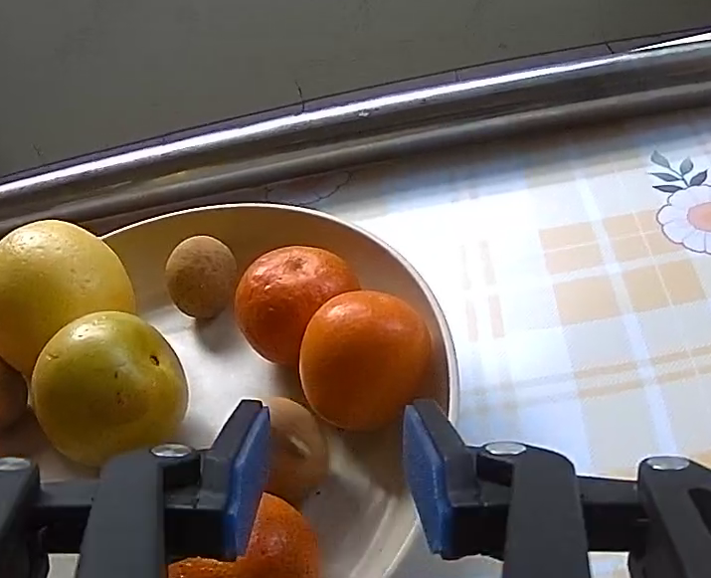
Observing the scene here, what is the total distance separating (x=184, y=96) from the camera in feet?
4.54

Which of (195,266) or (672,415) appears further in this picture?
(195,266)

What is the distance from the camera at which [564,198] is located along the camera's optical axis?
0.27 metres

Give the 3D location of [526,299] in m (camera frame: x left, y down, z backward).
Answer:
(-0.056, 0.004, -0.239)

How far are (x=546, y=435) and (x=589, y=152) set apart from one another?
0.14 m

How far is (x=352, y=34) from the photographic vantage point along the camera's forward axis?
4.254 ft

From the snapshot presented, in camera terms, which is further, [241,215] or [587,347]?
[241,215]

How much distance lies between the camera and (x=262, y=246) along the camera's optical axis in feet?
0.87

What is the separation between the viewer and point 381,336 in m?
0.19

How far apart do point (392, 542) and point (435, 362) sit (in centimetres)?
5.1

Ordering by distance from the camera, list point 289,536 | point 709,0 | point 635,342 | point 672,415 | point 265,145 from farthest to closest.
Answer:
point 709,0 > point 265,145 > point 635,342 > point 672,415 > point 289,536

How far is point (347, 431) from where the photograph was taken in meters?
0.20

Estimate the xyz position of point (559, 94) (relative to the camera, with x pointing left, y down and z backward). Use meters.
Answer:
(-0.085, -0.080, -0.293)

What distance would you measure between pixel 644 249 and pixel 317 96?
1209 mm

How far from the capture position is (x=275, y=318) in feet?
0.71

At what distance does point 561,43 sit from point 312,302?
123.3 cm

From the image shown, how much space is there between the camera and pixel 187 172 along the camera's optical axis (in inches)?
12.74

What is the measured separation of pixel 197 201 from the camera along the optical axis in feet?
1.08

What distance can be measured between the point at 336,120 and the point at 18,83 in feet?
4.24

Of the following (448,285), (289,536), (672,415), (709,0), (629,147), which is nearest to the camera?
(289,536)

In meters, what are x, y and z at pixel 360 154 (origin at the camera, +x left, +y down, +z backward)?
(-0.002, -0.057, -0.310)

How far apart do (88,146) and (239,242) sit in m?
1.33

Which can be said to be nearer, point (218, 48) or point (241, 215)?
point (241, 215)
